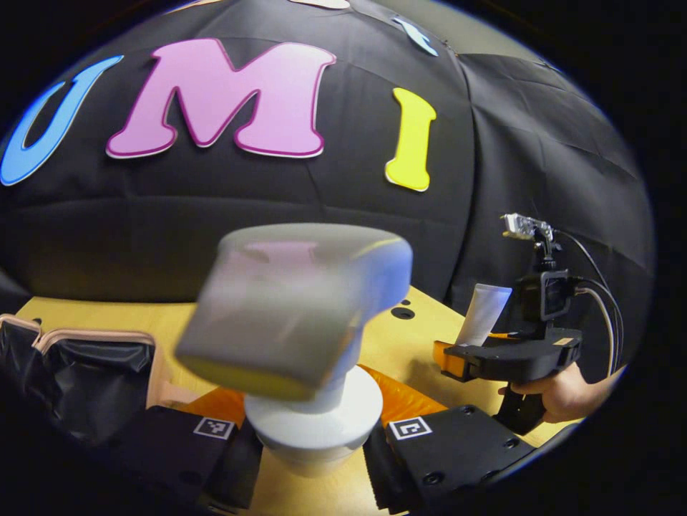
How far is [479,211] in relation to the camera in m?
0.710

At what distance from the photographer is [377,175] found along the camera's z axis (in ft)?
1.526

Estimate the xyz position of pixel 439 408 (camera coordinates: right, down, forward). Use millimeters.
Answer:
(44, 73, 74)

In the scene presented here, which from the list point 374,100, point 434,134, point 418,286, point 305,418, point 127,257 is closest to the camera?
point 305,418

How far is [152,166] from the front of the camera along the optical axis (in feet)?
0.756

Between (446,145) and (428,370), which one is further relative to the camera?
(446,145)

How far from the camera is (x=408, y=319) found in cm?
49.3

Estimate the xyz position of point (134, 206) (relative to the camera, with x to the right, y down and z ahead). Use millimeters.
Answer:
(-321, -95, 242)

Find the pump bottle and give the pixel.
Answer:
(301, 337)

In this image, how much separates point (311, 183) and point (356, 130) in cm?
16.1

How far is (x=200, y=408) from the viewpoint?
6.4 centimetres

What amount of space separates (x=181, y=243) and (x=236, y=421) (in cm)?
35.8

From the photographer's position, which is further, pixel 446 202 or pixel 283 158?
pixel 446 202

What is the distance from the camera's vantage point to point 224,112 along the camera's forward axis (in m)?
0.253

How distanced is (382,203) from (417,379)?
15.88 inches

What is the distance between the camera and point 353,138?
1.318 ft

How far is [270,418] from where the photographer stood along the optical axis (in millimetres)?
66

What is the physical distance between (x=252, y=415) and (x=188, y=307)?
16.77 inches
